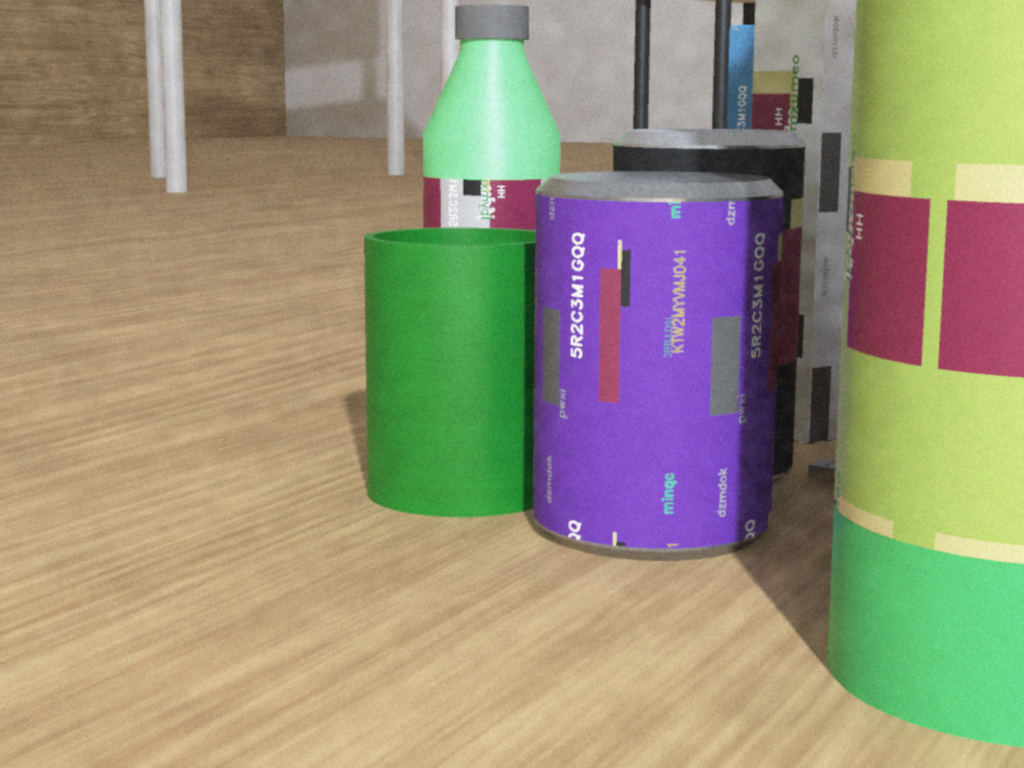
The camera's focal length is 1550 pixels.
Distance from camera: which is greater, the spot at (x=542, y=125) or the spot at (x=270, y=519)?
Checking the spot at (x=542, y=125) against the spot at (x=270, y=519), the farther from the camera turns out to be the spot at (x=542, y=125).
Could you estimate how far the mug at (x=450, y=370) is from the camera?
The mug at (x=450, y=370) has a depth from the camera of 493 millimetres.
Compared with the spot at (x=608, y=265), is the spot at (x=858, y=416) closer to the camera? True or false?
true
Distance from camera to the can at (x=656, y=361): does it exceed 230 millimetres? True or false?
true
Say the depth of the spot at (x=178, y=105).
Along the camera's viewing axis, the spot at (x=178, y=105) is 2064 millimetres out.
camera to the spot at (x=891, y=439) distance pls
Measured from the camera, the spot at (x=891, y=439) is 335 millimetres away.
What's the camera depth reading for the spot at (x=814, y=2)?
The scene depth at the spot at (x=814, y=2) is 580 millimetres.
